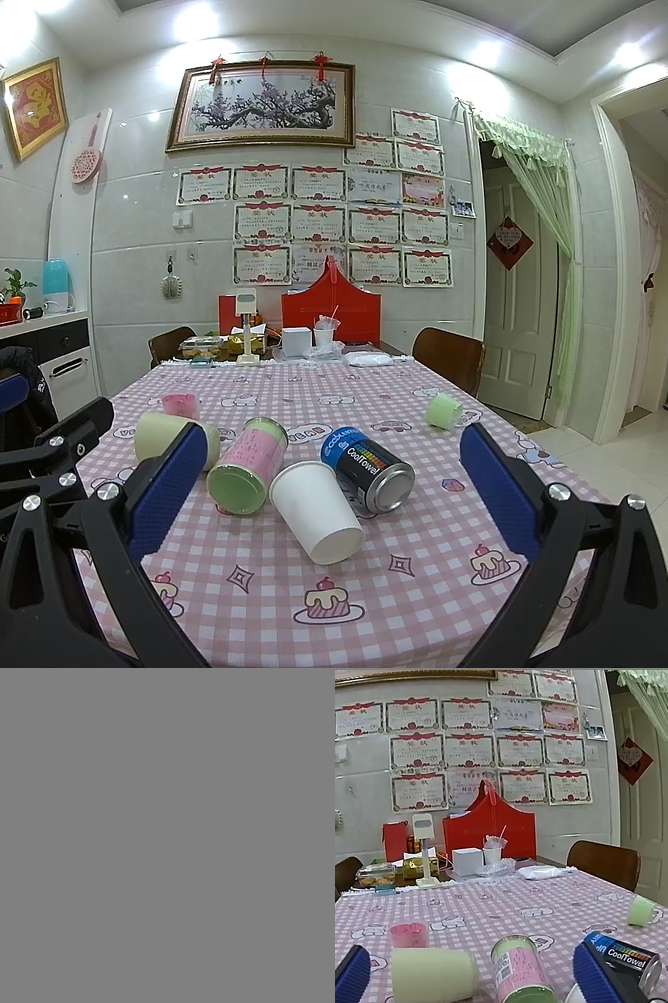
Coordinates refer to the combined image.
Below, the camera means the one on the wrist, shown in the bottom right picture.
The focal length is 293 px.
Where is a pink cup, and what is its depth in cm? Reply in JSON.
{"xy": [410, 934], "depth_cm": 43.3}
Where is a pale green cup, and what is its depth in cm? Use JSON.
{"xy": [433, 977], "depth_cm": 33.1}
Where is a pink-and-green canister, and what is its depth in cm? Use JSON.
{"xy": [523, 985], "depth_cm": 28.4}
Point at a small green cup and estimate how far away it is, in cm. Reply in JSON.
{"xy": [641, 910], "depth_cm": 50.5}
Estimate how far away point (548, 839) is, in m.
1.57
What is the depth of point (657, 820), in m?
2.08
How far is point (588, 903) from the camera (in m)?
0.69
